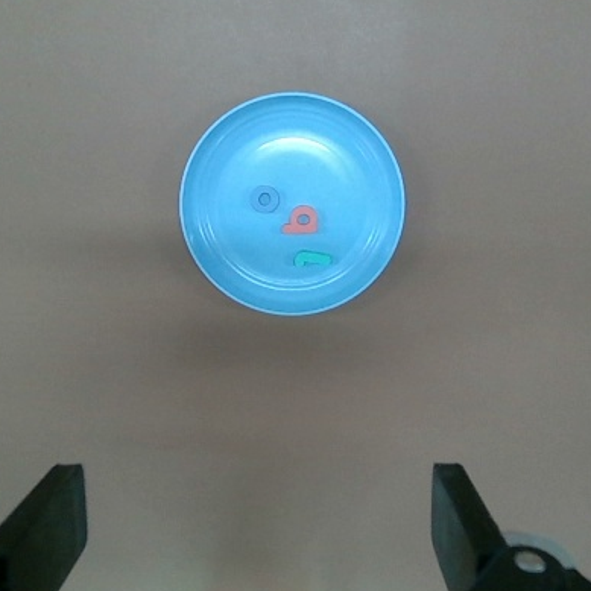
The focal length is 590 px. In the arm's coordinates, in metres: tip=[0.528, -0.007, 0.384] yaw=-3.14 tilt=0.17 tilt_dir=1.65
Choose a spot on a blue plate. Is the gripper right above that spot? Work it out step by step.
Blue plate: at (290, 201)
Going straight down, the gripper lands at: (280, 215)
Gap right in the picture ≈ 0.009 m
Gap up in the picture ≈ 0.012 m
Picture right, in the arm's axes = (cos(yaw), sin(yaw)) = (cos(-3.14), sin(-3.14)) = (-1.000, -0.002)
Picture up, in the arm's axes = (-sin(yaw), cos(yaw)) = (0.002, -1.000)
Move = gap right × picture right + gap up × picture up = 0.009 × (-1.000, -0.002) + 0.012 × (0.002, -1.000) = (-0.009, -0.012) m
New position = tip + move = (0.528, -0.007) + (-0.009, -0.012) = (0.519, -0.019) m
Distance to move = √((-0.009)² + (-0.012)²) = 0.015 m
Lined up (within 0.02 m)? 0.015 < 0.02, so yes
